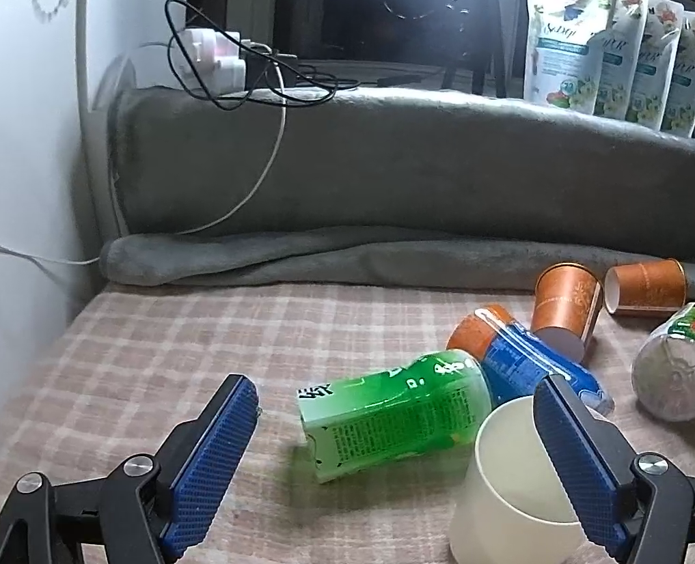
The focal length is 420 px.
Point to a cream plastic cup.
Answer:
(512, 503)

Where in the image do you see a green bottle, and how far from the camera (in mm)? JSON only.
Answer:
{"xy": [396, 420], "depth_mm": 237}

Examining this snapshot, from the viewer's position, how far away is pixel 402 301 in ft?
1.418

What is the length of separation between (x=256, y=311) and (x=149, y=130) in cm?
23.7

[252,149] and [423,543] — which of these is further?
[252,149]

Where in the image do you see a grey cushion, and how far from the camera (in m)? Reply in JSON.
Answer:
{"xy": [424, 174], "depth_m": 0.433}

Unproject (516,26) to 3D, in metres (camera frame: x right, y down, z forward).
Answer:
(0.454, -0.715, 0.944)

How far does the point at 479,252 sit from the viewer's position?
0.438 m

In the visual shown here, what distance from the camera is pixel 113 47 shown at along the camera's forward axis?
435 millimetres

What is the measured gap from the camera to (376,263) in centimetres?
44.8

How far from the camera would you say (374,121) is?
408 mm

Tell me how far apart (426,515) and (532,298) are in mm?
294

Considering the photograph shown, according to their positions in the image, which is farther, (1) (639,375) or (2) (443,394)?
(1) (639,375)

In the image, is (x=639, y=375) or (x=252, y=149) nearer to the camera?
(x=639, y=375)

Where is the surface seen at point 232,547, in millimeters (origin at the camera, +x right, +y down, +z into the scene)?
(-71, 154, 203)

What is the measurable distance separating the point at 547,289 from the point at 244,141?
13.29 inches

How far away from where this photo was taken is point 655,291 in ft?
1.189

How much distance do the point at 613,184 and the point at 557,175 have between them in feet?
0.256

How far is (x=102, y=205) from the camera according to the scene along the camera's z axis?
1.539 feet

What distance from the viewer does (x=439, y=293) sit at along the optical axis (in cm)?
44.7
